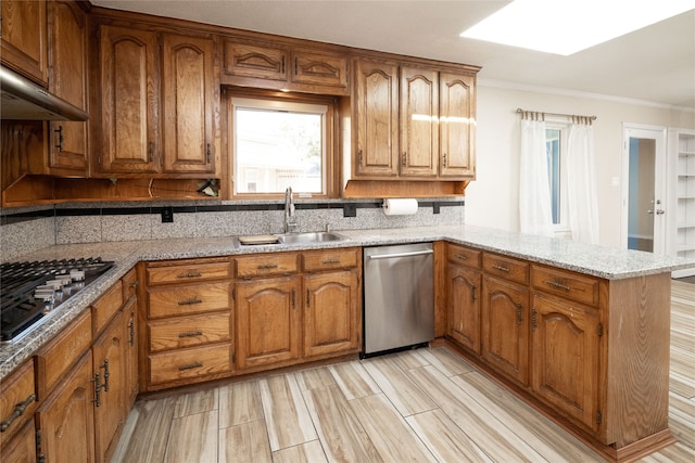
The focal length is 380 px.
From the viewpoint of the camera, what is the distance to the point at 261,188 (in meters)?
3.08

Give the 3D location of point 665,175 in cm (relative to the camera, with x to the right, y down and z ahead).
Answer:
(423, -75, 500)

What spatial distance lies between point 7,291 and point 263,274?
4.27 feet

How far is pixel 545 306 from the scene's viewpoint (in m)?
2.01

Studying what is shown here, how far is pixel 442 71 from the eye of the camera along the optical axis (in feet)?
10.7

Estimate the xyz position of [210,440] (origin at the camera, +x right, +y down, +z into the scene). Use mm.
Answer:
(-697, 1063, 1904)

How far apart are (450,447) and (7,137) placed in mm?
2636

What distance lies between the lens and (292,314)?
254 centimetres

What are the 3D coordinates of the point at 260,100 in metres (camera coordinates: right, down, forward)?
(-0.69, -1.04, 2.97)

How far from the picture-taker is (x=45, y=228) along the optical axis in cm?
238

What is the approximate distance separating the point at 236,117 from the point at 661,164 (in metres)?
5.44

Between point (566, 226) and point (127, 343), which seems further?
point (566, 226)

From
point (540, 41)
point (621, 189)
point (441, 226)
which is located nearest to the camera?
point (540, 41)

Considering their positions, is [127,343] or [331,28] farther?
[331,28]

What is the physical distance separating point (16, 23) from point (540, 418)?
3.08 meters

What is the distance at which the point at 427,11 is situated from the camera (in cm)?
237

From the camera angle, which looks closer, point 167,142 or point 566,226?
point 167,142

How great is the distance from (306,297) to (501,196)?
2501 mm

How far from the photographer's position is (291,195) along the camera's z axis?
9.78 feet

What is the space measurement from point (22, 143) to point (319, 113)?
78.2 inches

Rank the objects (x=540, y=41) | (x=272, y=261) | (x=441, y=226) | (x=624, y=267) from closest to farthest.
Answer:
(x=624, y=267) → (x=272, y=261) → (x=540, y=41) → (x=441, y=226)

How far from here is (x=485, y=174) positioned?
153 inches

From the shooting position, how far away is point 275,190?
10.3ft
